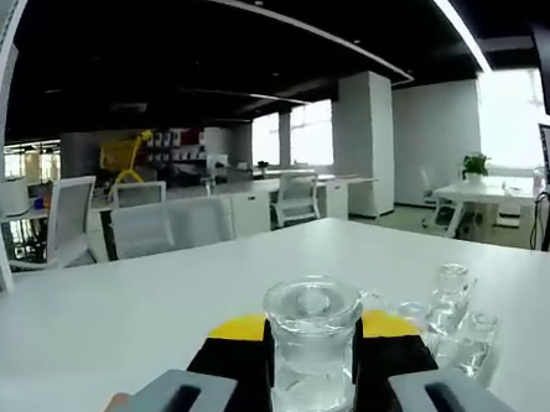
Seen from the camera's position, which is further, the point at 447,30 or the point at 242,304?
the point at 447,30

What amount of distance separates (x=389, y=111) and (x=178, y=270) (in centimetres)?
460.7

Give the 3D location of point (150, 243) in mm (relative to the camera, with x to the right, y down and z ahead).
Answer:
(-444, 136, 851)

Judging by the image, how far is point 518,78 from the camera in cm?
265.2

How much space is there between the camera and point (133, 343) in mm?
360

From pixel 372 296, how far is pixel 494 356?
0.951 feet

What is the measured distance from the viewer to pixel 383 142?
4155 millimetres

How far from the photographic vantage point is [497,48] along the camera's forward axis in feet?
7.738

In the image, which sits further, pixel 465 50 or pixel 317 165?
pixel 317 165

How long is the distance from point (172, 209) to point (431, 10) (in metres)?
3.508

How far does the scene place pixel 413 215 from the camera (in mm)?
4052

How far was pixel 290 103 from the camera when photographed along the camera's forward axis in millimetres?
5817

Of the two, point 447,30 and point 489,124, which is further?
point 489,124

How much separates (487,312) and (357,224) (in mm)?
765

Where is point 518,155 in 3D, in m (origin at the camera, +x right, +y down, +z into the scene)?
(4.188, -0.804, 3.016)

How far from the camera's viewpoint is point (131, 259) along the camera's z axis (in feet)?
2.486

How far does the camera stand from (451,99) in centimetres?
387.9

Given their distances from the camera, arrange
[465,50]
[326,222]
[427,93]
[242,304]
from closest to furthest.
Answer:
[242,304]
[326,222]
[465,50]
[427,93]

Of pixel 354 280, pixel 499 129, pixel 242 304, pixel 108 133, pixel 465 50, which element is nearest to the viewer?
pixel 242 304

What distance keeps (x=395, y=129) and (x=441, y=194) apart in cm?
355.6

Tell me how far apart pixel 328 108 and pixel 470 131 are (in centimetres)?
301.0

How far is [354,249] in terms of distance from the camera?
31.61 inches

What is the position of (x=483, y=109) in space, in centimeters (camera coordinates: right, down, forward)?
(375.2, -172.0, 340.1)
